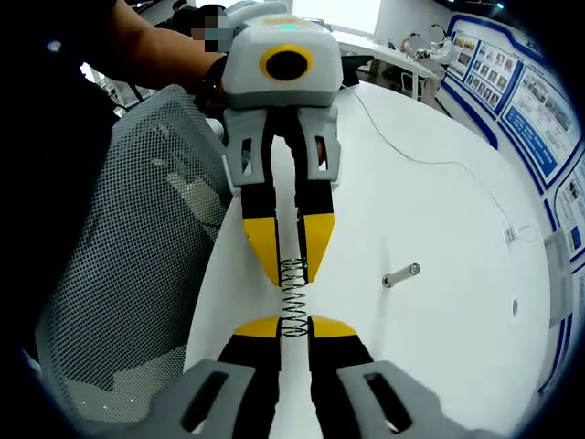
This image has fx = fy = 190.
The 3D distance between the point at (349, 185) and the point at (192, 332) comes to eleven inches.
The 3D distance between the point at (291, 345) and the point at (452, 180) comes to seventeen inches.
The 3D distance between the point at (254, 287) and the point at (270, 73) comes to eight inches.
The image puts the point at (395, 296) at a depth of eight inches.
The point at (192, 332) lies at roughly seven inches from the camera.
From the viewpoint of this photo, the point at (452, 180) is twelve inches away.
